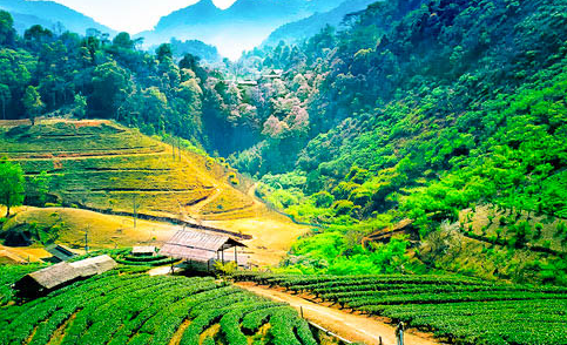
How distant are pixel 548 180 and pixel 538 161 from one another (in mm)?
4186

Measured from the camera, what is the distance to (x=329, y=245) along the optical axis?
192ft

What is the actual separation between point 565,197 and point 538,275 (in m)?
9.63

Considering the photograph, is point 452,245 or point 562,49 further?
point 562,49

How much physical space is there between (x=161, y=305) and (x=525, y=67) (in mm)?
77252

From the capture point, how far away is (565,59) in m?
65.5

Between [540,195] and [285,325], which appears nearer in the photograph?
[285,325]

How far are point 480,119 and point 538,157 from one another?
85.6 feet

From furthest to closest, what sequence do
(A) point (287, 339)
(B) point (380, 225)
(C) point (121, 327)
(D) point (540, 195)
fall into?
(B) point (380, 225), (D) point (540, 195), (C) point (121, 327), (A) point (287, 339)

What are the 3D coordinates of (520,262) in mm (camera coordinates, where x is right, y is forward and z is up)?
(23017, 38475, -8702)

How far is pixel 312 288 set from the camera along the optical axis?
37.2 m

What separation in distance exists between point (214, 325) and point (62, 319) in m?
11.1

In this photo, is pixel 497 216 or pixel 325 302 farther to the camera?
pixel 497 216

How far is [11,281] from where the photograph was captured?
3685cm

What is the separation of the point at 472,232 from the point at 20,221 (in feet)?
252

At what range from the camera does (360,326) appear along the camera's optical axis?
26836mm

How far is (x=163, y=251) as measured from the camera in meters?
45.5

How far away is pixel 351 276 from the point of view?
135ft

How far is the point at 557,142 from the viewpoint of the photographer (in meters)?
47.9

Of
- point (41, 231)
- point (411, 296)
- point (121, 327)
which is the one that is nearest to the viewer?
point (121, 327)

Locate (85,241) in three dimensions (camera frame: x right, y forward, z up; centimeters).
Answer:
(-3698, 7387, -1280)

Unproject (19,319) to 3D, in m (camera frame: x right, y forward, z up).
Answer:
(-18.78, 28.23, -10.48)

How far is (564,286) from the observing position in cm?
3320
